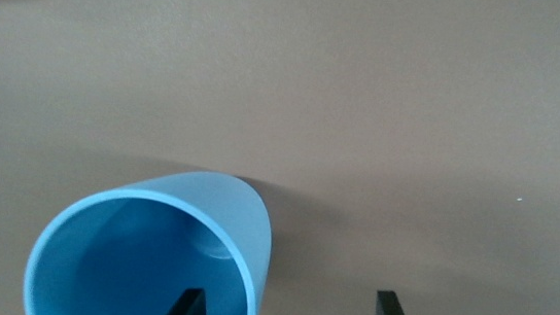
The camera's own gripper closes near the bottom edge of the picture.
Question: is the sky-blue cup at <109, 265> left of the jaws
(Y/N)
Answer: Y

